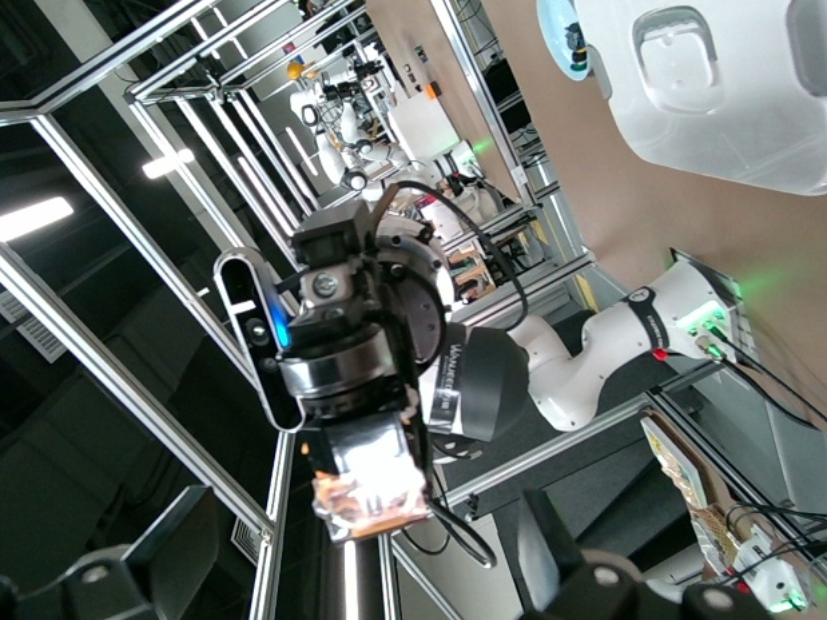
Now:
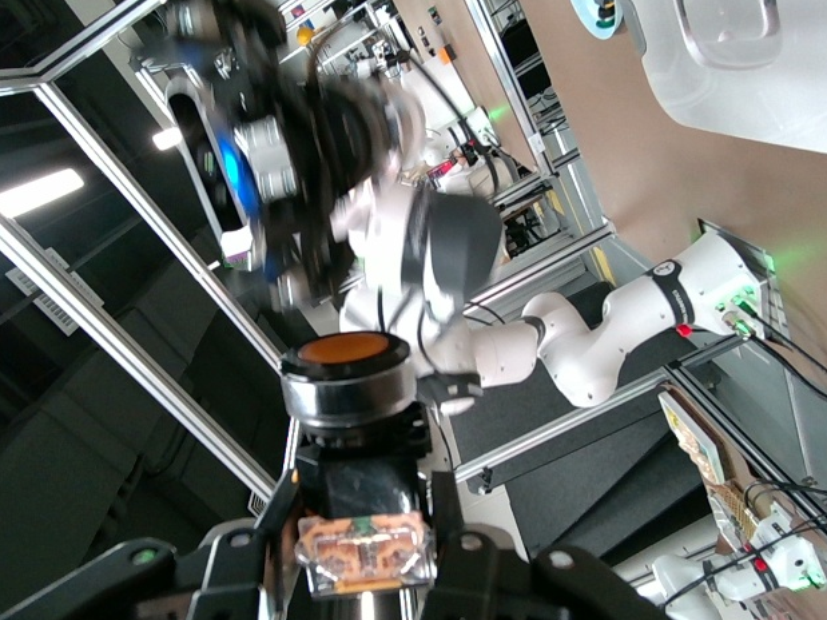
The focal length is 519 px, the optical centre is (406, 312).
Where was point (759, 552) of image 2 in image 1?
[741, 575]
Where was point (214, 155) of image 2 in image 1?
moved
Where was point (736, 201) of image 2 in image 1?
[704, 231]
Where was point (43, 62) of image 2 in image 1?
[40, 95]
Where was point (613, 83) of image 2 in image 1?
[589, 121]
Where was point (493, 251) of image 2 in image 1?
moved
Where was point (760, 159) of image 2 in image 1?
[723, 193]
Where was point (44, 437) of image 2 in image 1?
[23, 467]
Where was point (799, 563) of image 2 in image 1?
[780, 585]
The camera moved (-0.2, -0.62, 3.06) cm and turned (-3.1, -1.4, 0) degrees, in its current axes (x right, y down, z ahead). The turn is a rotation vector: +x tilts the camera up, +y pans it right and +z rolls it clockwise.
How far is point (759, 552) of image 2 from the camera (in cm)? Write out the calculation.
Same point in image 1: (741, 575)
Lens distortion: small
With the camera's turn undone = (741, 575) rotated by (3.1, 1.4, 0) degrees = (750, 544)
Shift in x = 750 - 759 = -9 px, too small to triangulate
Estimated depth: about 141.5 cm
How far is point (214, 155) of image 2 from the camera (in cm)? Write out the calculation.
Same point in image 1: it moved, so can't triangulate
Estimated depth: about 27.0 cm
